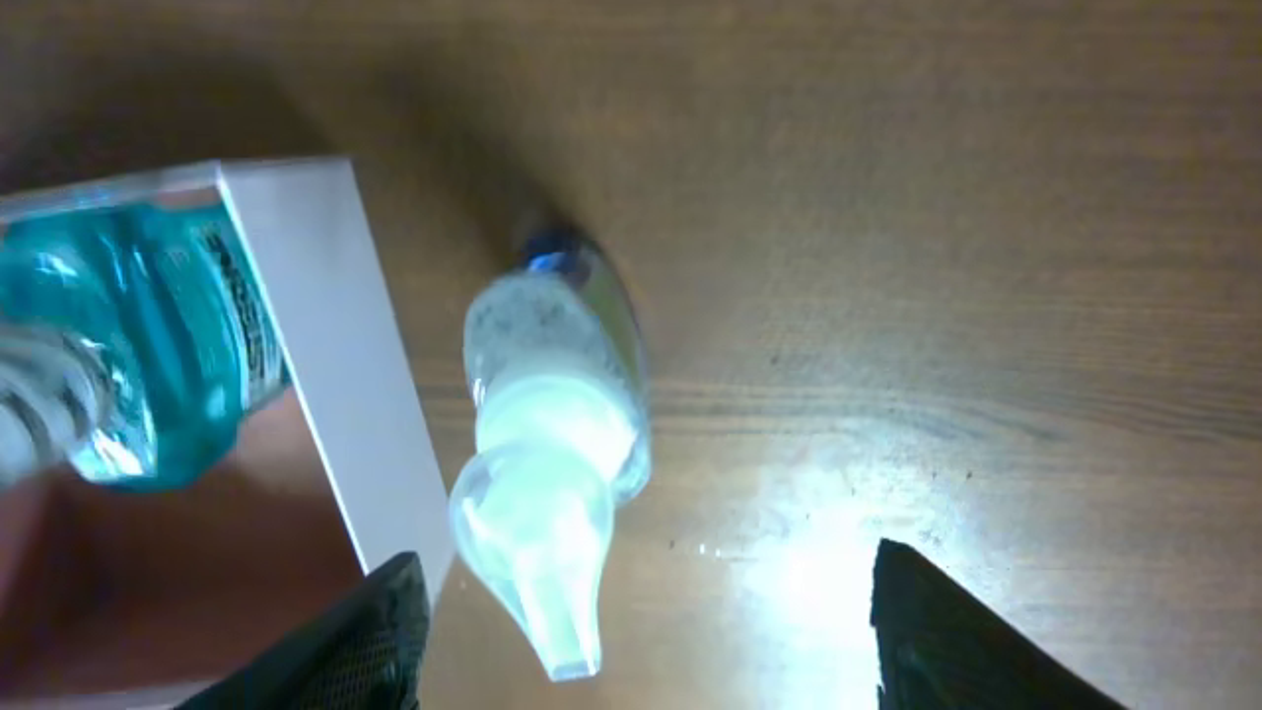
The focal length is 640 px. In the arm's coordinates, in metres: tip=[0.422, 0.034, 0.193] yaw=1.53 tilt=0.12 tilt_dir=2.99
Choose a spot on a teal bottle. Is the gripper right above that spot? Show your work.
Teal bottle: at (125, 277)
Where the gripper would land: (622, 398)
Gap right in the picture ≈ -0.121 m
Gap up in the picture ≈ 0.032 m
Picture right, in the arm's axes = (cos(yaw), sin(yaw)) = (cos(1.53), sin(1.53)) = (0.041, 0.999)
Picture up, in the arm's axes = (-sin(yaw), cos(yaw)) = (-0.999, 0.041)
Move = gap right * picture right + gap up * picture up = -0.121 * (0.041, 0.999) + 0.032 * (-0.999, 0.041) = (-0.037, -0.120) m
Target = tip + move = (0.422, 0.034) + (-0.037, -0.120) = (0.385, -0.086) m
Length of the move = sqrt((-0.037)^2 + (-0.120)^2) = 0.126 m
Lined up (within 0.02 m)? 0.126 >= 0.02, so no
